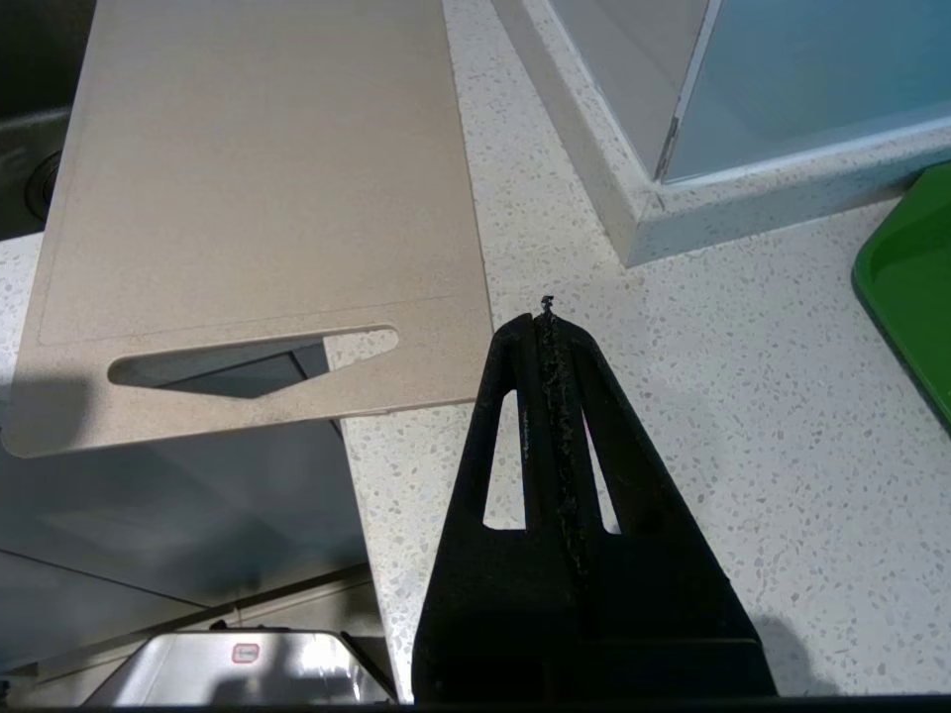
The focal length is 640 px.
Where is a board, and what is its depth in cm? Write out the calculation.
Location: (262, 198)
Edges: (45, 231), (468, 178)
Apparent size = √((468 - 45)² + (231 - 178)²) = 426 px
True size ≈ 25.5 cm
Distance from the camera = focal length × true size / apparent size = 640 × 25.5 / 426 = 38.3 cm
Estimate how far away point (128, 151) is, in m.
0.404
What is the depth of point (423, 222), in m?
0.372
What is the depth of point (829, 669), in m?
0.265
